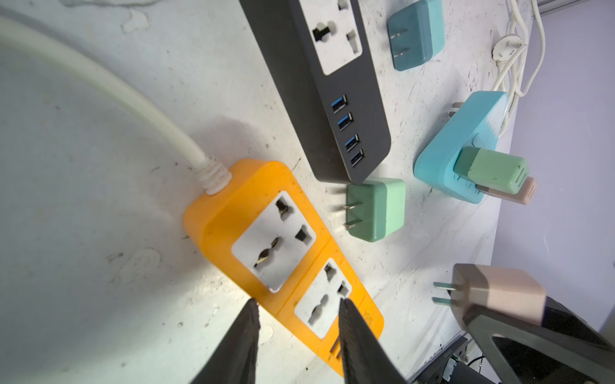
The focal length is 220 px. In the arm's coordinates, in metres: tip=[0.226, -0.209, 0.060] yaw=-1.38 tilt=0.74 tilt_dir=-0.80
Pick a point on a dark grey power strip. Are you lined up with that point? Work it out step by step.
Dark grey power strip: pixel (334, 103)
Going straight down, the gripper lands at: (282, 298)
Offset right in the image: about 0.033 m
Offset up in the image: about 0.092 m
Image right, in the arm's axes = (cos(yaw), sin(yaw)) = (cos(-1.38), sin(-1.38)) = (0.190, -0.982)
Image up, in the arm's axes = (-sin(yaw), cos(yaw)) = (0.982, 0.190)
Move = offset right * image right + offset up * image up = 0.033 * (0.190, -0.982) + 0.092 * (0.982, 0.190) = (0.097, -0.015) m
New position = tip + move = (0.226, -0.209) + (0.097, -0.015) = (0.323, -0.224) m
Distance to move = sqrt(0.097^2 + (-0.015)^2) = 0.098 m
Lined up (within 0.02 m)? 0.098 >= 0.02, so no
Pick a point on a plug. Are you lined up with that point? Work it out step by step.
Plug: pixel (498, 288)
Going straight down, the gripper lands at: (282, 298)
Offset right in the image: about 0.134 m
Offset up in the image: about -0.016 m (measured in the arm's xy plane; from this camera angle, the point appears above the landing spot)
Image right, in the arm's axes = (cos(yaw), sin(yaw)) = (cos(-1.38), sin(-1.38)) = (0.190, -0.982)
Image up, in the arm's axes = (-sin(yaw), cos(yaw)) = (0.982, 0.190)
Move = offset right * image right + offset up * image up = 0.134 * (0.190, -0.982) + (-0.016) * (0.982, 0.190) = (0.010, -0.135) m
New position = tip + move = (0.226, -0.209) + (0.010, -0.135) = (0.236, -0.344) m
Distance to move = sqrt(0.010^2 + (-0.135)^2) = 0.135 m
Lined up (within 0.02 m)? 0.135 >= 0.02, so no
